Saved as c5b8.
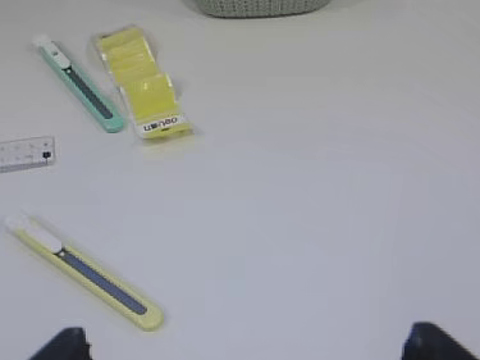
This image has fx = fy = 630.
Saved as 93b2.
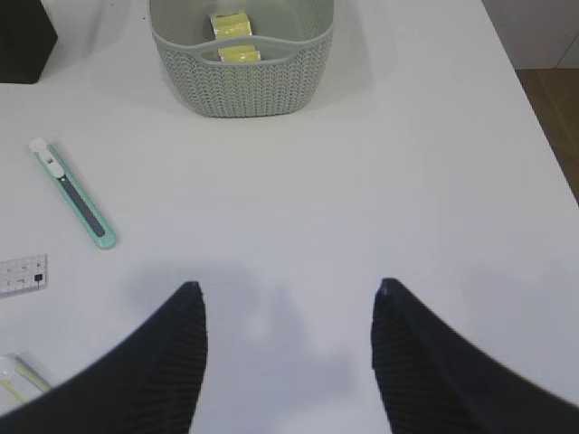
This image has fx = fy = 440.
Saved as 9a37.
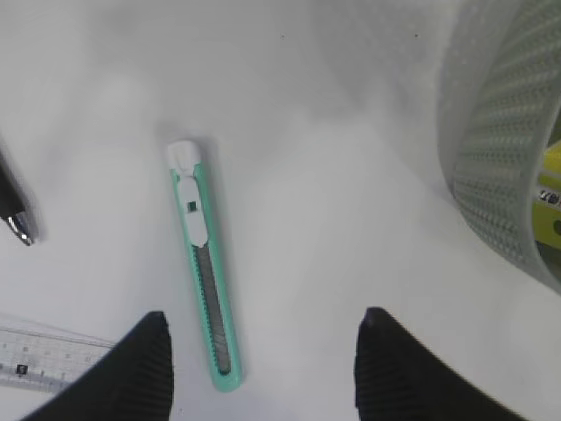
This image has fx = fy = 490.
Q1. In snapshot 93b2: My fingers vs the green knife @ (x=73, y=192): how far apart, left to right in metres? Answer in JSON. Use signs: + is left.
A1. {"left_m": 0.168}

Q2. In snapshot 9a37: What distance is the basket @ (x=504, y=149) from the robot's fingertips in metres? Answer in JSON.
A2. {"answer_m": 0.115}

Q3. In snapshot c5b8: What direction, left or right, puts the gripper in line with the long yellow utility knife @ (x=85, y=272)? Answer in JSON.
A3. {"answer": "left"}

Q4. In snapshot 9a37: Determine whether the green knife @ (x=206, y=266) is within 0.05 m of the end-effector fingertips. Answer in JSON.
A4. {"answer": false}

